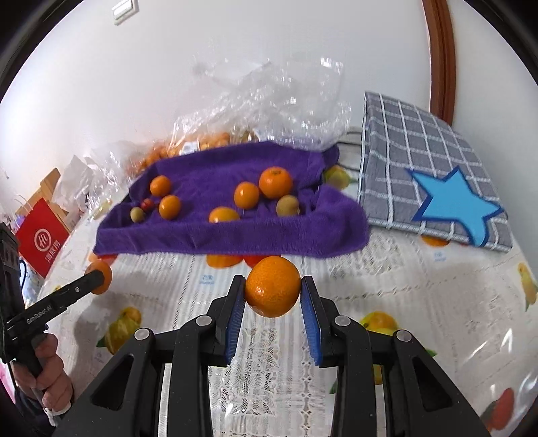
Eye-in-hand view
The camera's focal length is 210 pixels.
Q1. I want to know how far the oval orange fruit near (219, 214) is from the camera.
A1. 21.9 cm

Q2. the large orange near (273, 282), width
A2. 3.0 cm

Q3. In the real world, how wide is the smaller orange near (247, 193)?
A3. 3.1 cm

